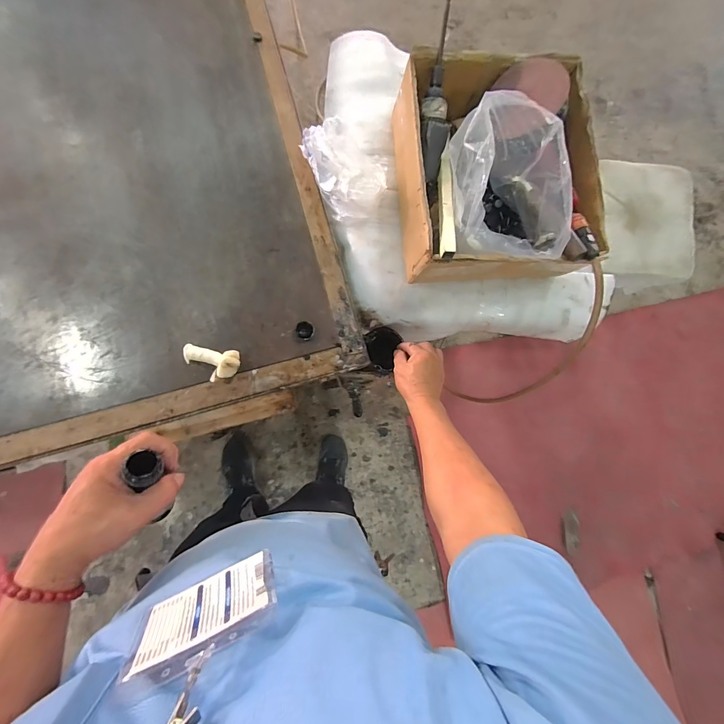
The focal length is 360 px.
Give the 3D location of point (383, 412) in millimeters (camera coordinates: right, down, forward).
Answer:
(79, 184, 1296)

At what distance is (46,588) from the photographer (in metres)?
0.28

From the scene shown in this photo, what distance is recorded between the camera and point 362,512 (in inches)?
48.83

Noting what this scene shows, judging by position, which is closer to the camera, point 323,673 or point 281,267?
point 323,673

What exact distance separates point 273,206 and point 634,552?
67.31 inches

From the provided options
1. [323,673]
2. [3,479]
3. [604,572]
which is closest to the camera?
[323,673]

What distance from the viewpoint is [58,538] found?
0.935ft

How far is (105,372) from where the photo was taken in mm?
541

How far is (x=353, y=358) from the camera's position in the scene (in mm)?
591

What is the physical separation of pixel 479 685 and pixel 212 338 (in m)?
0.52

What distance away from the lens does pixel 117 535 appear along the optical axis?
302 millimetres

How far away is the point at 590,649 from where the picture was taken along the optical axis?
0.672ft

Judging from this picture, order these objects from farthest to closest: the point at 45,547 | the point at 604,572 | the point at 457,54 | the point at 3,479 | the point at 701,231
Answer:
1. the point at 701,231
2. the point at 604,572
3. the point at 3,479
4. the point at 457,54
5. the point at 45,547

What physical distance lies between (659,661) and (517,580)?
5.579 ft

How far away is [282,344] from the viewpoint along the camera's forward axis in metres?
0.58

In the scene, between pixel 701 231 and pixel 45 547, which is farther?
pixel 701 231

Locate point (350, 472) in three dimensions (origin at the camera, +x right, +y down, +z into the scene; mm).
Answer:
(-40, 390, 1251)

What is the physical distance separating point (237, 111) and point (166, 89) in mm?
128

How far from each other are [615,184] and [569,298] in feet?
1.34

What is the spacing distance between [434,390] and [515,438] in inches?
40.24

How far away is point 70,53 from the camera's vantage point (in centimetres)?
55.5

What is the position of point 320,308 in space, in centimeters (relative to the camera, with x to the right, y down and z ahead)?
(-6.9, -8.9, 58.9)

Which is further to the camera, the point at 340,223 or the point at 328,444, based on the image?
the point at 328,444
